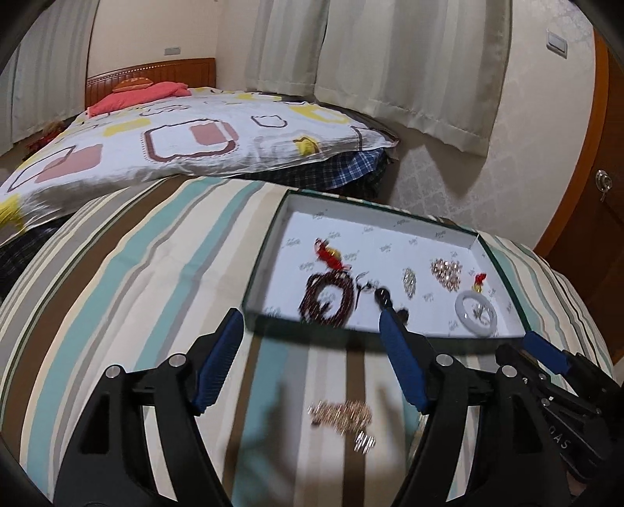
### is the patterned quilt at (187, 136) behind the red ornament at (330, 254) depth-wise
Yes

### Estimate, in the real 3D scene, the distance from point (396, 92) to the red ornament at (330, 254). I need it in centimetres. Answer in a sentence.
The 3D distance between point (396, 92) and the red ornament at (330, 254) comes to 81.0 cm.

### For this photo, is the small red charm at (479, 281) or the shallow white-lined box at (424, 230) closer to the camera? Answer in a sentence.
In this photo, of the small red charm at (479, 281) and the shallow white-lined box at (424, 230), the one closer to the camera is the small red charm.

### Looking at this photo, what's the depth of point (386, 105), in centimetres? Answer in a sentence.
In this image, the depth of point (386, 105) is roughly 76.6 cm.

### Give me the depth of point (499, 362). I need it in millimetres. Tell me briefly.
Looking through the camera, point (499, 362) is about 124 mm away.

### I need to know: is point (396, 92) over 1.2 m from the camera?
No

